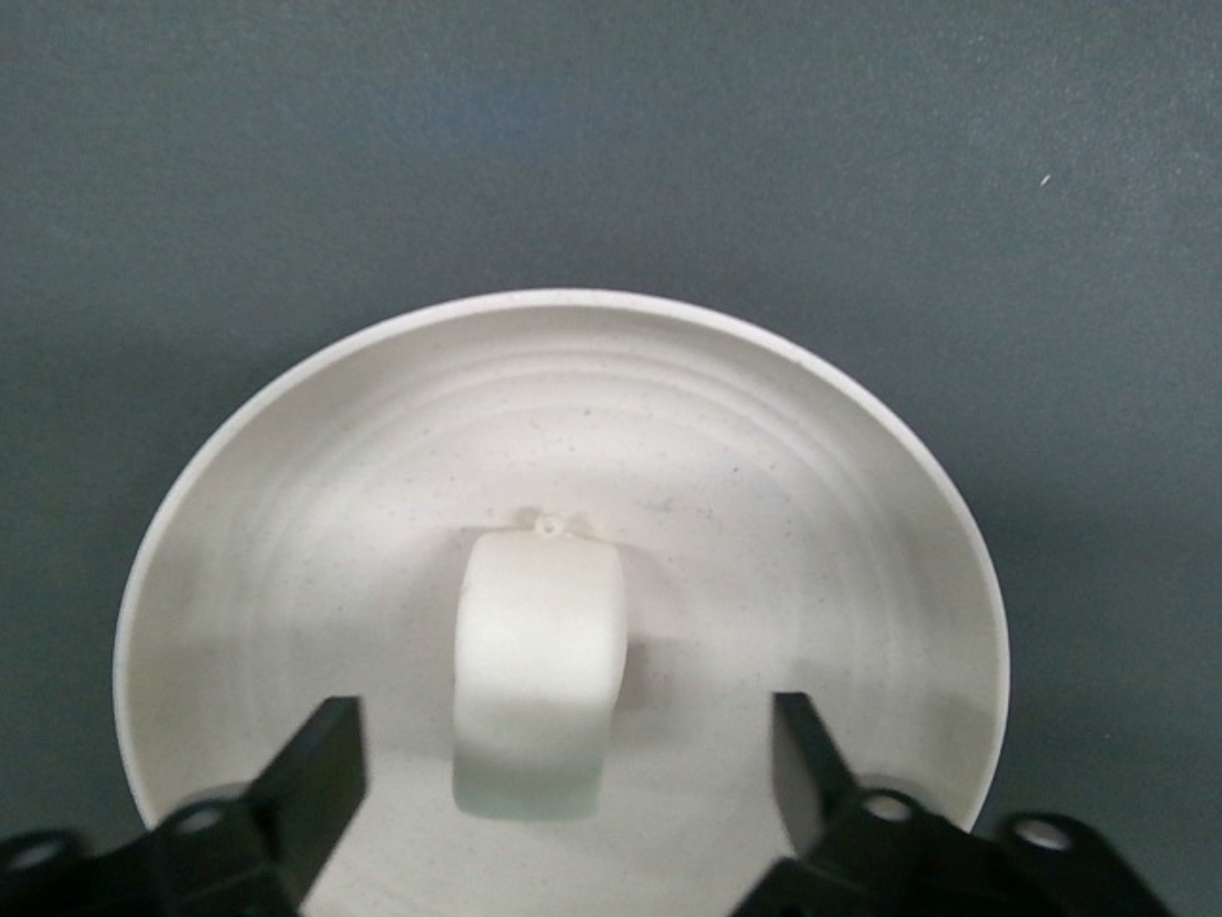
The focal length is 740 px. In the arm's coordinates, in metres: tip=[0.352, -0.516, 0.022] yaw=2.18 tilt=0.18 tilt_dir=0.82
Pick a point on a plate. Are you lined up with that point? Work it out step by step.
Plate: pixel (289, 411)
Going straight down, the gripper lands at: (570, 746)
Error right in the image ≈ -0.056 m
Error up in the image ≈ 0.075 m
Image right, in the arm's axes = (cos(yaw), sin(yaw)) = (cos(2.18), sin(2.18)) = (-0.572, 0.820)
Image up, in the arm's axes = (-sin(yaw), cos(yaw)) = (-0.820, -0.572)
Move = error right * image right + error up * image up = -0.056 * (-0.572, 0.820) + 0.075 * (-0.820, -0.572) = (-0.029, -0.089) m
New position = tip + move = (0.352, -0.516) + (-0.029, -0.089) = (0.323, -0.605) m
Distance to move = sqrt((-0.029)^2 + (-0.089)^2) = 0.094 m
Lined up (within 0.02 m)? 0.094 >= 0.02, so no
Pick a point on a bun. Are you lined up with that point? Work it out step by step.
Bun: pixel (545, 661)
Going straight down, the gripper lands at: (570, 746)
Error right in the image ≈ -0.004 m
Error up in the image ≈ 0.024 m
Image right, in the arm's axes = (cos(yaw), sin(yaw)) = (cos(2.18), sin(2.18)) = (-0.572, 0.820)
Image up, in the arm's axes = (-sin(yaw), cos(yaw)) = (-0.820, -0.572)
Move = error right * image right + error up * image up = -0.004 * (-0.572, 0.820) + 0.024 * (-0.820, -0.572) = (-0.017, -0.017) m
New position = tip + move = (0.352, -0.516) + (-0.017, -0.017) = (0.335, -0.533) m
Distance to move = sqrt((-0.017)^2 + (-0.017)^2) = 0.024 m
Lined up (within 0.02 m)? 0.024 >= 0.02, so no
